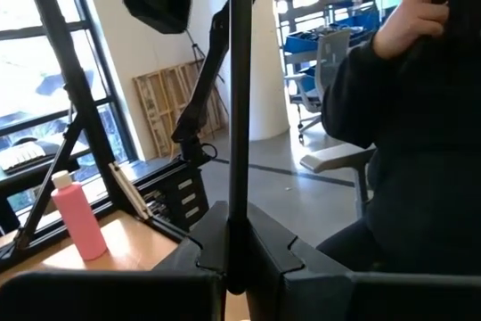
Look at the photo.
Operator: how wide would u say the pink bottle is
A. 2.3 centimeters
B. 4.7 centimeters
Robot: B
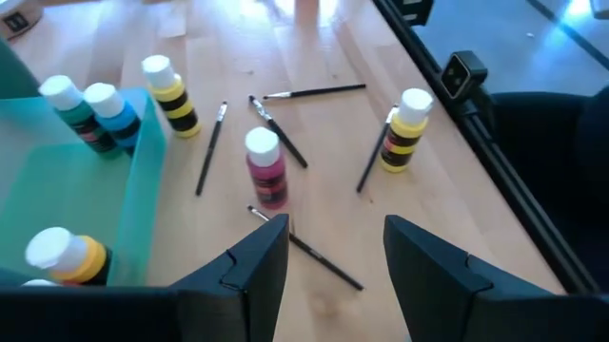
Operator: how wide would u say the pink-red bottle located at (x=265, y=156) is
A. 3.0 centimeters
B. 1.4 centimeters
Robot: A
